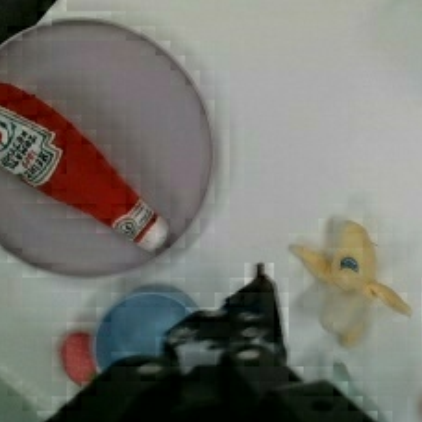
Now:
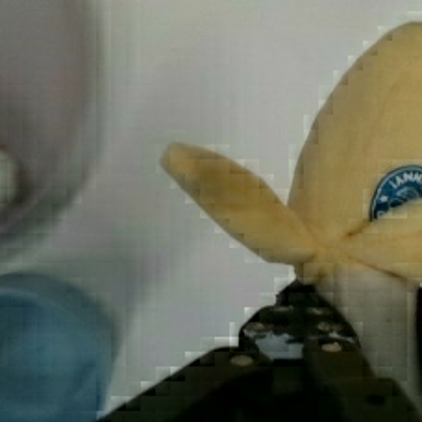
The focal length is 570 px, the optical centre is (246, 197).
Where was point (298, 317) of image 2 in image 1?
on the gripper
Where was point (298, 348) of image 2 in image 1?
on the gripper
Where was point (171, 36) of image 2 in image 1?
[139, 6]
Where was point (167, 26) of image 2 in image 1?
[137, 1]
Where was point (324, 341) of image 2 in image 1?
on the gripper
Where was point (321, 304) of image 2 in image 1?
on the gripper
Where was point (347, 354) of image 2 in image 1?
on the gripper
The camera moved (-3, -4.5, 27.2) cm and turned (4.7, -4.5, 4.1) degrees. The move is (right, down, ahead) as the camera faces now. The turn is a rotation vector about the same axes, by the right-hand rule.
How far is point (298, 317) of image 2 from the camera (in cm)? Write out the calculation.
Same point in image 1: it moves with the camera, so can't triangulate
Depth by eye ≈ 13.2 cm
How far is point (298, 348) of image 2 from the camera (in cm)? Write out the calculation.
Same point in image 1: it moves with the camera, so can't triangulate
Depth by eye ≈ 11.5 cm
